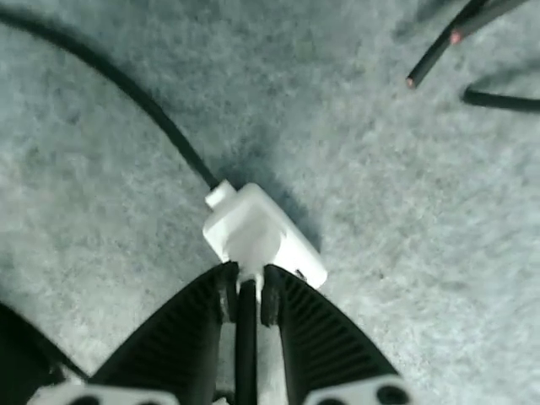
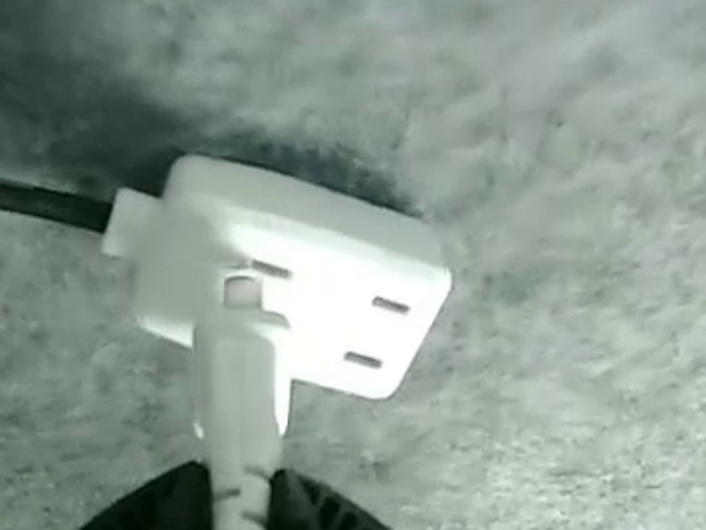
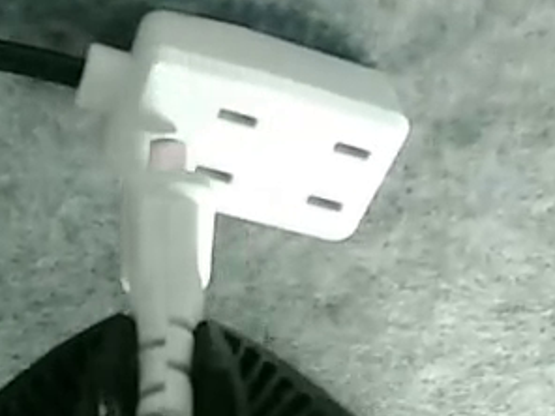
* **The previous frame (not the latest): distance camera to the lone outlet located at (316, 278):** 5.8 inches
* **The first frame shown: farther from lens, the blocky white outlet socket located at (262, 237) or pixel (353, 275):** Pixel (353, 275)
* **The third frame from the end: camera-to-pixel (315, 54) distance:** 4.8 inches
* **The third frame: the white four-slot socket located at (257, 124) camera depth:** 5.6 inches
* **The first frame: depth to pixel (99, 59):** 4.8 inches
